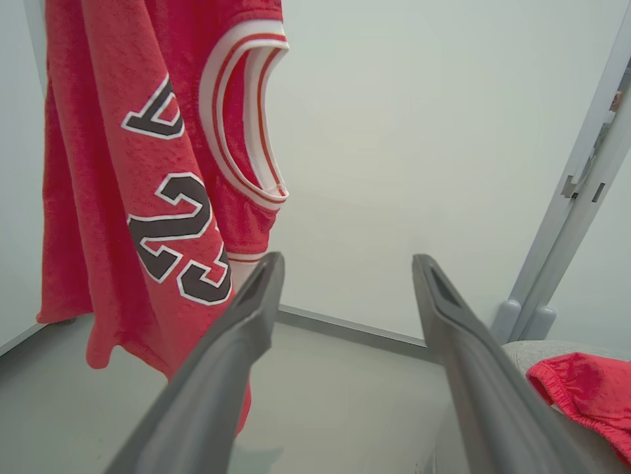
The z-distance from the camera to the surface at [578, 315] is 58.6 centimeters.
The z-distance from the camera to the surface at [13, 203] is 56.2 centimeters.
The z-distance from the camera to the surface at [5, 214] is 55.4 centimeters.
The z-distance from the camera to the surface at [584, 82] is 45.0 centimeters.
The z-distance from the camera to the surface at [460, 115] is 51.6 centimeters.
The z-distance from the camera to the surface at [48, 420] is 56.7 centimeters.
